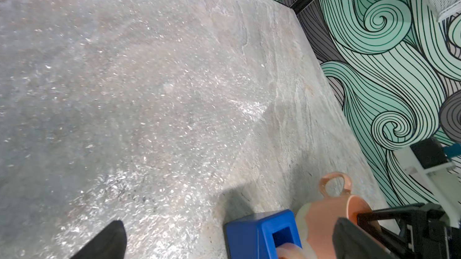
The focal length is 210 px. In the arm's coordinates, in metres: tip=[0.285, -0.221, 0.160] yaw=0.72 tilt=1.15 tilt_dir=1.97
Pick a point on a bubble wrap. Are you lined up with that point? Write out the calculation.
Bubble wrap: at (129, 111)
Spot straight below the gripper: (136, 239)
Error right in the picture ≈ -0.038 m
Error up in the picture ≈ 0.121 m
Picture right, in the arm's axes = (cos(yaw), sin(yaw)) = (cos(0.72), sin(0.72)) = (0.752, 0.659)
Picture up, in the arm's axes = (-sin(yaw), cos(yaw)) = (-0.659, 0.752)
Move = error right · picture right + error up · picture up = -0.038 · (0.752, 0.659) + 0.121 · (-0.659, 0.752) = (-0.108, 0.066) m
Goal = tip + move = (0.285, -0.221) + (-0.108, 0.066) = (0.177, -0.155) m
Length of the move = √((-0.108)² + 0.066²) = 0.127 m
Lined up (within 0.02 m)? 0.127 ≥ 0.02, so no
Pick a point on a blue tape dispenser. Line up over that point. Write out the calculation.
Blue tape dispenser: at (260, 246)
Spot straight below the gripper: (136, 239)
Error right in the picture ≈ 0.109 m
Error up in the picture ≈ -0.006 m
Picture right, in the arm's axes = (cos(yaw), sin(yaw)) = (cos(0.72), sin(0.72)) = (0.752, 0.659)
Picture up, in the arm's axes = (-sin(yaw), cos(yaw)) = (-0.659, 0.752)
Move = error right · picture right + error up · picture up = 0.109 · (0.752, 0.659) + (-0.006) · (-0.659, 0.752) = (0.086, 0.067) m
Goal = tip + move = (0.285, -0.221) + (0.086, 0.067) = (0.371, -0.154) m
Length of the move = √(0.086² + 0.067²) = 0.109 m
Lined up before the move (within 0.02 m)? 0.109 ≥ 0.02, so no
